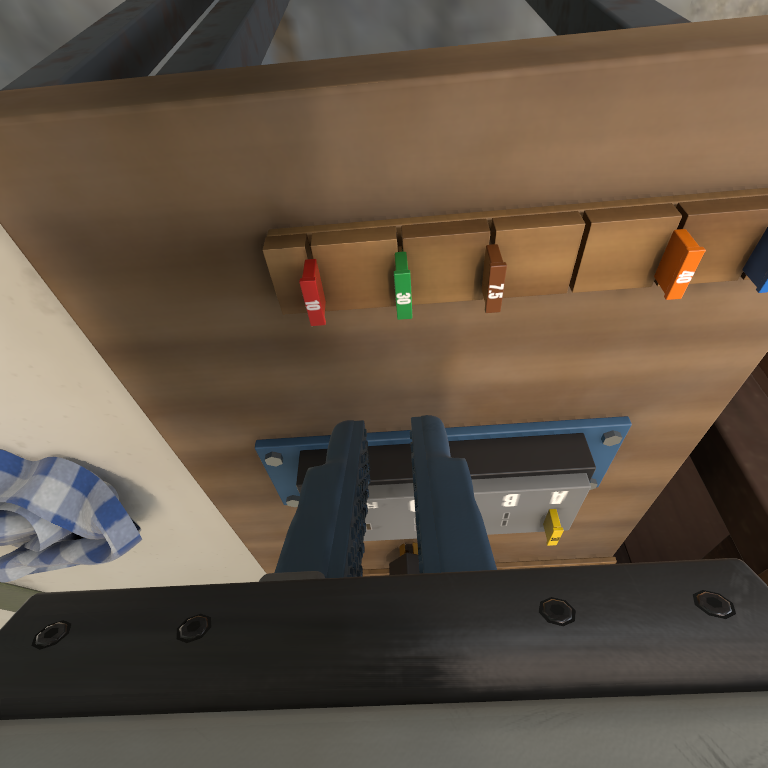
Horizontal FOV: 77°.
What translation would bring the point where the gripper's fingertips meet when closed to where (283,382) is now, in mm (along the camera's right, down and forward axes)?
(-49, -21, 63)

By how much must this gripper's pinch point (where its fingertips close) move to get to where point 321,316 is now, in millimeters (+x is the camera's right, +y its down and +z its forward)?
(-23, -43, -1)

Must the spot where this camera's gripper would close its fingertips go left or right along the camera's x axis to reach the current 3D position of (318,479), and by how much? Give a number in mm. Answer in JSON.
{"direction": "left", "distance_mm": 19}

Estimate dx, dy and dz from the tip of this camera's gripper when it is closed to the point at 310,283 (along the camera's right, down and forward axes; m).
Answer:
(-0.025, -0.052, -0.011)

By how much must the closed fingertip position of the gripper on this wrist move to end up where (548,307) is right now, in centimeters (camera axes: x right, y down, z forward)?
(6.5, -5.2, 3.2)

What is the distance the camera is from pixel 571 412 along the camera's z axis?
24.9 cm

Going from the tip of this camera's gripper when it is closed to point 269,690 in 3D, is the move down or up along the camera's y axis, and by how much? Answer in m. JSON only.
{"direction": "down", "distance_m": 0.016}

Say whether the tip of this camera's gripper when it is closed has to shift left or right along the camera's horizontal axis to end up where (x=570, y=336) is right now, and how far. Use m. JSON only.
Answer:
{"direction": "right", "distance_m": 0.079}

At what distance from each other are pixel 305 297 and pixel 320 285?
0.010m

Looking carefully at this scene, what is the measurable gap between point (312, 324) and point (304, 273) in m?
0.019

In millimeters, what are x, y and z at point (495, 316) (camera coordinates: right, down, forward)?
(46, -28, 198)

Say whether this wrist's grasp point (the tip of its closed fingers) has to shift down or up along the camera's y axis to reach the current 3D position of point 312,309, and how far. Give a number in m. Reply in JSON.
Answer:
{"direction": "up", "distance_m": 0.045}

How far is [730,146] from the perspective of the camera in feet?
0.483

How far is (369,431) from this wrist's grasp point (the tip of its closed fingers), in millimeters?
96

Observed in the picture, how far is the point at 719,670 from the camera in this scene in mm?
55

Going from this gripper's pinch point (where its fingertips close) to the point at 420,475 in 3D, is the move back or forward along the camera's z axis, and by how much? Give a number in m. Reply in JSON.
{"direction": "back", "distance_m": 0.039}

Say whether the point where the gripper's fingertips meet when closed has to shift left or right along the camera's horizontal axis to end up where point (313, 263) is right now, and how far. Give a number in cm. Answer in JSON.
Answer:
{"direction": "left", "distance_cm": 2.5}

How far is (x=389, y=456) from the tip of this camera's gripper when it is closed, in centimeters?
9.1

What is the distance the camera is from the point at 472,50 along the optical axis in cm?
14.3
